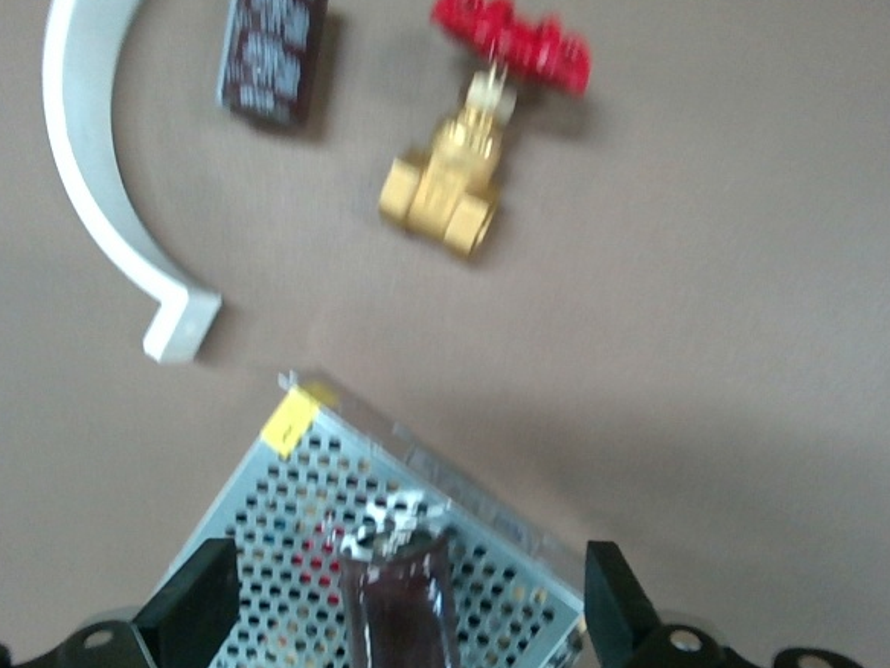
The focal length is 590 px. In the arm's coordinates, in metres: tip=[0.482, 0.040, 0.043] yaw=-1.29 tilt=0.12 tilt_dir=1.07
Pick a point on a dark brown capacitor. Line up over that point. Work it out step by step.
Dark brown capacitor: pixel (401, 626)
Spot straight below the gripper: (411, 573)
Error right in the image ≈ -0.001 m
Error up in the image ≈ -0.011 m
Image right, in the arm's axes = (cos(yaw), sin(yaw)) = (cos(-1.29), sin(-1.29)) = (0.277, -0.961)
Image up, in the arm's axes = (-sin(yaw), cos(yaw)) = (0.961, 0.277)
Move = error right × image right + error up × image up = -0.001 × (0.277, -0.961) + (-0.011) × (0.961, 0.277) = (-0.011, -0.002) m
Goal = tip + move = (0.482, 0.040) + (-0.011, -0.002) = (0.471, 0.038) m
Distance to move = √((-0.011)² + (-0.002)²) = 0.011 m
Lined up before the move (within 0.02 m)? 0.011 < 0.02, so yes
